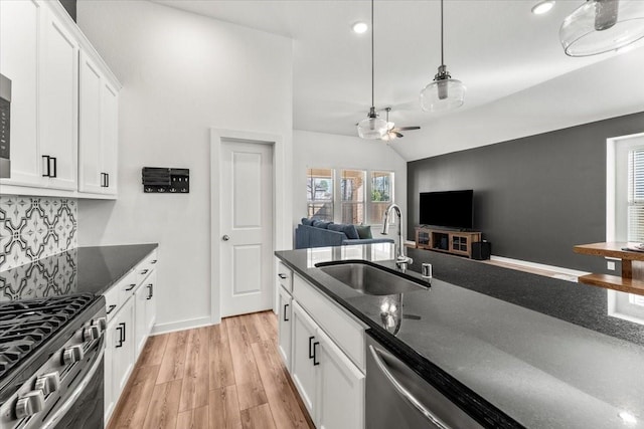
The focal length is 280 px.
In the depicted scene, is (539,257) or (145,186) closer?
(145,186)

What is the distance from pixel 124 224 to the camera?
107 inches

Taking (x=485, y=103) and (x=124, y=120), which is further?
(x=485, y=103)

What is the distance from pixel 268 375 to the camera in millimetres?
2129

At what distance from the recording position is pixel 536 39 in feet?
11.5

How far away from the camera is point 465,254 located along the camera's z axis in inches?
266

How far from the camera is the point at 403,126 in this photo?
7465mm

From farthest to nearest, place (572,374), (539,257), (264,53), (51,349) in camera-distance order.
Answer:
1. (539,257)
2. (264,53)
3. (51,349)
4. (572,374)

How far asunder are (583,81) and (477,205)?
10.5ft

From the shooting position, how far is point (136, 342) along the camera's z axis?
6.64 feet

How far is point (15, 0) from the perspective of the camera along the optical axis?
129cm

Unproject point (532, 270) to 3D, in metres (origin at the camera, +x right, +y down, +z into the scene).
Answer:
(4.17, 1.11, 5.54)

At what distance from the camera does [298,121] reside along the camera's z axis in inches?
272

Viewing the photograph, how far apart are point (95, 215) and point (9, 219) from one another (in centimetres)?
98

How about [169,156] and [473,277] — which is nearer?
[473,277]

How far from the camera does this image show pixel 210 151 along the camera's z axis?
301 cm

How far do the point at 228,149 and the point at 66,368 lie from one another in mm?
2576

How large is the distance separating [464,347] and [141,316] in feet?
7.57

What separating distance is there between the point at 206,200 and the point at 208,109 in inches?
38.9

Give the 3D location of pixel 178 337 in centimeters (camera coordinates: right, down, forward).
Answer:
(-142, 121, 277)

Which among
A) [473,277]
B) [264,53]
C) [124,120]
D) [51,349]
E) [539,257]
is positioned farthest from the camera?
[539,257]

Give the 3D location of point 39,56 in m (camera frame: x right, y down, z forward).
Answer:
(-1.45, -0.81, 1.44)

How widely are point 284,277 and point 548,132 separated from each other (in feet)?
20.5
